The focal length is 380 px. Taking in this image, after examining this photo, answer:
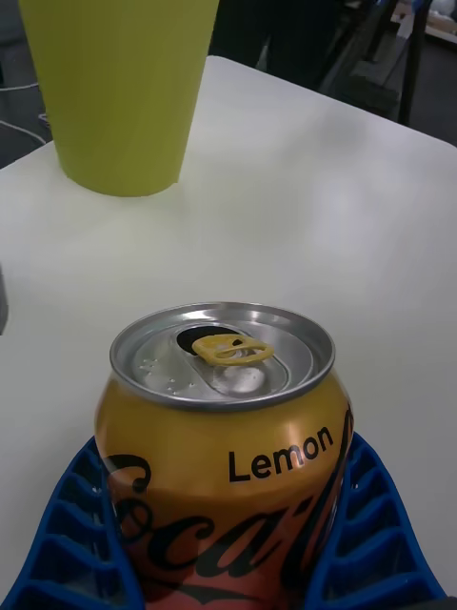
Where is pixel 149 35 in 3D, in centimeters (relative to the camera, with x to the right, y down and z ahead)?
(-6.8, -23.7, 32.4)

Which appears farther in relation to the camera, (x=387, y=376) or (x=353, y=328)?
(x=353, y=328)

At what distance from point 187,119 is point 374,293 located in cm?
30.2

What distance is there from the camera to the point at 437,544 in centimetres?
27.4

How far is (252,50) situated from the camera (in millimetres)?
1449

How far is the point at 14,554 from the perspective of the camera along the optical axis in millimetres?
222

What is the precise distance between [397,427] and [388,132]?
66.4 cm

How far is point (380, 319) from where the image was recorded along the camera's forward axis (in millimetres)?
416

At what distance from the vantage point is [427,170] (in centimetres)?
68.9

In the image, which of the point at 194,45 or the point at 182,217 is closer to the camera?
the point at 194,45

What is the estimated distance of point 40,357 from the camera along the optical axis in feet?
1.00

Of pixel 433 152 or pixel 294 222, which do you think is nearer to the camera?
pixel 294 222

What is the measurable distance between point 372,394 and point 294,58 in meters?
1.48

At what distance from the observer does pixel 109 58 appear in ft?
1.09

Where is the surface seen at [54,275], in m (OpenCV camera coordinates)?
(-0.168, -0.030, 0.364)

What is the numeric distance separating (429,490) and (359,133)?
662 millimetres

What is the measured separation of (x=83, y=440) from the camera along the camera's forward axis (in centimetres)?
27.1

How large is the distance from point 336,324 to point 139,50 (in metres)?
0.32

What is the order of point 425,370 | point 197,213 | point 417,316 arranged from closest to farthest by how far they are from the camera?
point 425,370 < point 417,316 < point 197,213

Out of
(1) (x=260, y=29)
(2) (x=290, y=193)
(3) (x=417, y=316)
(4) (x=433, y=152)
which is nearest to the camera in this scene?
(3) (x=417, y=316)

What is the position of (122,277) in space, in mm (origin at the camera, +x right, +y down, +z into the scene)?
(-106, -29, 379)

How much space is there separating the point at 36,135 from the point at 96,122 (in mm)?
1833

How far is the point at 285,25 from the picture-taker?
1349 millimetres
